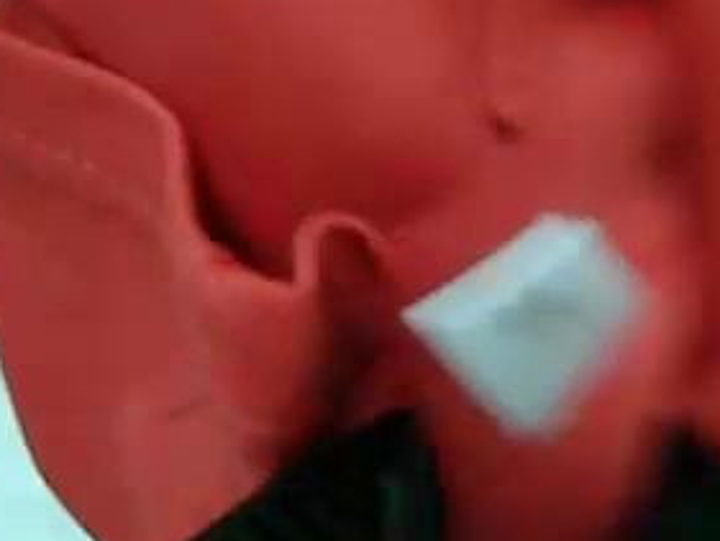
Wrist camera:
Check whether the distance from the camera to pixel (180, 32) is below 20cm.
Yep.
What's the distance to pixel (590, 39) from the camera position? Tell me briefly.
11.7cm.
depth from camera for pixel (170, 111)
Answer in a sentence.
It's 12.9cm away.
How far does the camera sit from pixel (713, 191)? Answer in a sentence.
The depth is 11.7cm.
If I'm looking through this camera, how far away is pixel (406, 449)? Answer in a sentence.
It's 12.6cm away.
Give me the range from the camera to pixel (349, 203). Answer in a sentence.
The camera is 12.7cm from pixel (349, 203).
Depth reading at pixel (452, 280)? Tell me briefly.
12.3cm, roughly.
